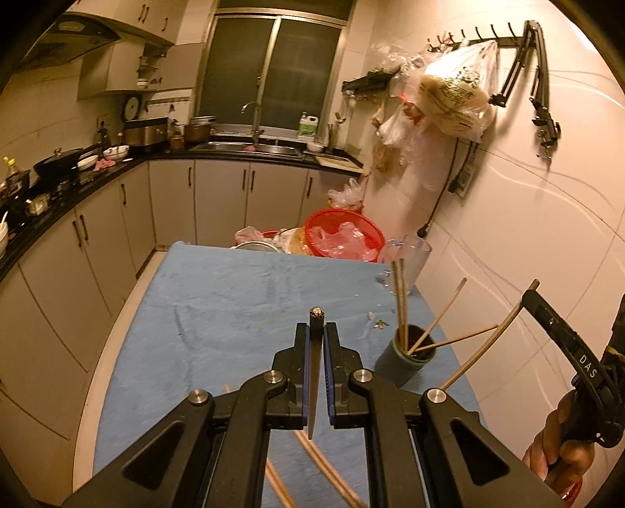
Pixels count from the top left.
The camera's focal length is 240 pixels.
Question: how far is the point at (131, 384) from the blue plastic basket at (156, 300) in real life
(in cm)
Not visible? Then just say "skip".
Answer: skip

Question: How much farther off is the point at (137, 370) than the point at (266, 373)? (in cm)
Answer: 21.2

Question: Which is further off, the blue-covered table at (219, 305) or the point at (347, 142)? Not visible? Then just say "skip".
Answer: point at (347, 142)

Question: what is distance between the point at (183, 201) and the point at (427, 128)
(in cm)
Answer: 148.6

